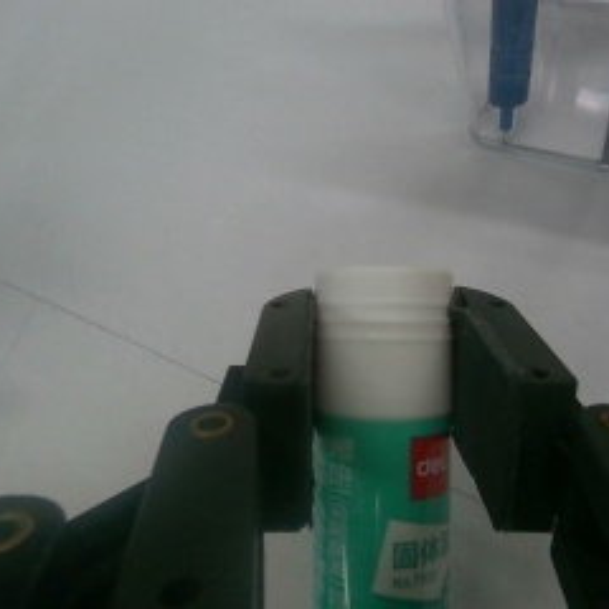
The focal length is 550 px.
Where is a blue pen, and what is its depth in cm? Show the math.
Location: (511, 57)
Opposite edges: (489, 68), (532, 72)
Span in the image = √((532 − 489)² + (72 − 68)²) = 43 px
True span ≈ 1.2 cm
Depth = focal length × true span / span in the image = 550 × 1.2 / 43 = 15.3 cm
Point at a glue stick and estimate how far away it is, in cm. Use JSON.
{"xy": [384, 419], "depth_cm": 8.6}
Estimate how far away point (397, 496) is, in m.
0.08
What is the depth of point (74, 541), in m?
0.06
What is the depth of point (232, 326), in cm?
18.3
